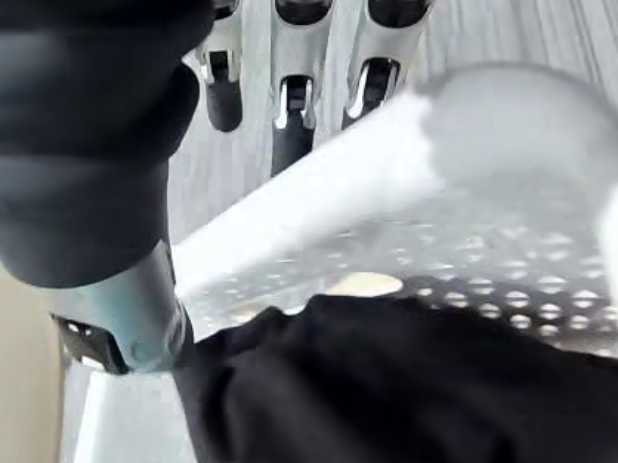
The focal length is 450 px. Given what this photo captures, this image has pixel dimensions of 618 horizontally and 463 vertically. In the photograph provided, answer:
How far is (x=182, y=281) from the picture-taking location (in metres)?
0.187

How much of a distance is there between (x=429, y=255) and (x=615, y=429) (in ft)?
0.208

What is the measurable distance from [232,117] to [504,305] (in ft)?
0.348

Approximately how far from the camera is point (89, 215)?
55 millimetres

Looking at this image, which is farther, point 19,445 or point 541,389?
point 19,445

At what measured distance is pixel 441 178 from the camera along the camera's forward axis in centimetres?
9.4

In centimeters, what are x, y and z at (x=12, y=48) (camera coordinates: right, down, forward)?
(-3.0, -1.9, 4.2)

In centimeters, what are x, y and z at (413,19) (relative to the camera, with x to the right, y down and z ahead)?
(2.6, -5.4, 11.8)

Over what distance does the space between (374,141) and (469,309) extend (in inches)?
3.32

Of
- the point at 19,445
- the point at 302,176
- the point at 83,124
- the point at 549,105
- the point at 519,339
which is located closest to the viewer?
the point at 83,124

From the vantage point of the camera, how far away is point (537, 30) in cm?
70.0

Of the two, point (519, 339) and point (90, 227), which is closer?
point (90, 227)

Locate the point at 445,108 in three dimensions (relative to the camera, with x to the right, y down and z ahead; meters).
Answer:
(0.026, -0.024, 0.090)

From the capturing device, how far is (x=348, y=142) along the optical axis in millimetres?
108

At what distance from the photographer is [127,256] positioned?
6.5 centimetres

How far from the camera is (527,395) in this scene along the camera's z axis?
14.0 cm

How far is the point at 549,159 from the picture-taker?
8.6cm

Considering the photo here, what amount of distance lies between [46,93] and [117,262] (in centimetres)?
2.8

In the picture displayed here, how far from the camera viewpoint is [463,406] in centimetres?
13.9

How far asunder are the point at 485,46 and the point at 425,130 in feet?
2.534

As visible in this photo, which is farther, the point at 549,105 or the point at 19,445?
the point at 19,445

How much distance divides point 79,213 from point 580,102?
0.085 metres

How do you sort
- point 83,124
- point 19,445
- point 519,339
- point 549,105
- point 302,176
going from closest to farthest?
point 83,124 < point 549,105 < point 302,176 < point 519,339 < point 19,445
